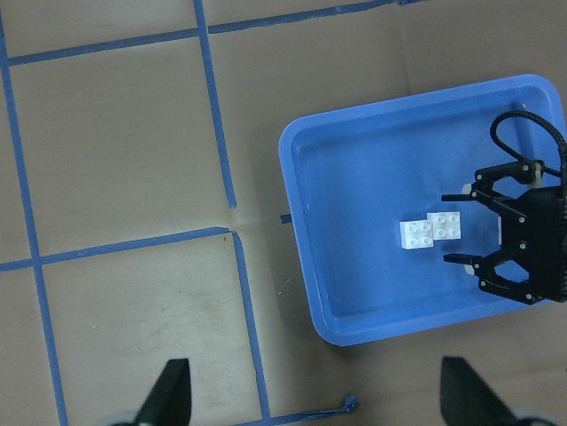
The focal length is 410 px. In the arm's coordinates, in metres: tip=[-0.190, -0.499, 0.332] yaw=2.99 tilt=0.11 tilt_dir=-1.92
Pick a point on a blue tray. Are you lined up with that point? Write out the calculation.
Blue tray: pixel (367, 168)
Where the gripper would land: (290, 263)
Offset right in the picture ≈ 0.095 m
Offset up in the picture ≈ 0.114 m
Picture right, in the arm's axes = (cos(yaw), sin(yaw)) = (cos(2.99), sin(2.99)) = (-0.989, 0.151)
Picture up, in the arm's axes = (-sin(yaw), cos(yaw)) = (-0.151, -0.989)
Move = offset right × picture right + offset up × picture up = 0.095 × (-0.989, 0.151) + 0.114 × (-0.151, -0.989) = (-0.111, -0.098) m
Target = tip + move = (-0.190, -0.499) + (-0.111, -0.098) = (-0.301, -0.597) m
Distance to move = √((-0.111)² + (-0.098)²) = 0.148 m
Lined up (within 0.02 m)? 0.148 ≥ 0.02, so no
